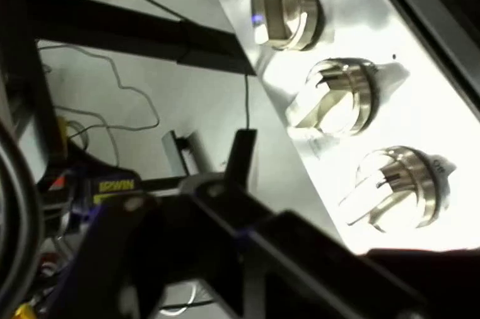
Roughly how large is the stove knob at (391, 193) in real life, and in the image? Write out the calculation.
Real size ≈ 5.1 cm
Endpoints: (384, 231), (401, 146)
Apparent size = √((401 − 384)² + (231 − 146)²) = 87 px
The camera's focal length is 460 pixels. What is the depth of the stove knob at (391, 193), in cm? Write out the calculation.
Distance = focal length × real size / apparent size = 460 × 5.1 / 87 = 27.0 cm
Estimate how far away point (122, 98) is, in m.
2.092
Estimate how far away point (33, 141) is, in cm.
38.0
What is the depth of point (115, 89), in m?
2.129
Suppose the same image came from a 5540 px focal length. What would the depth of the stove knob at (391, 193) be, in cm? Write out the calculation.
Distance = focal length × real size / apparent size = 5540 × 5.1 / 87 = 324.8 cm
